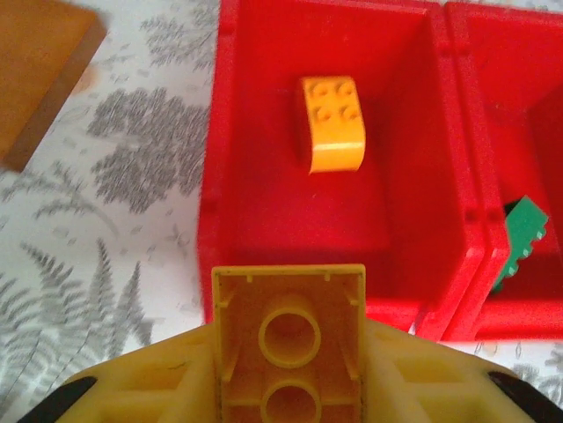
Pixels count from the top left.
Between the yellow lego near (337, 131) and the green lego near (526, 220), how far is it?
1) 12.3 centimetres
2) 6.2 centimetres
1
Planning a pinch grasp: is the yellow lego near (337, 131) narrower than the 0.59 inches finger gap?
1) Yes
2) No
2
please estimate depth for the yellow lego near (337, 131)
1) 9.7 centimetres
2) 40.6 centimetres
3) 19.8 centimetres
3
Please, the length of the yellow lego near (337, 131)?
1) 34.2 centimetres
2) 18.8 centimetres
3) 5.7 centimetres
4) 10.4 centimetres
3
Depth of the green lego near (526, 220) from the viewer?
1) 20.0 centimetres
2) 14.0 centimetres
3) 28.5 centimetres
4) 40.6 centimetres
1
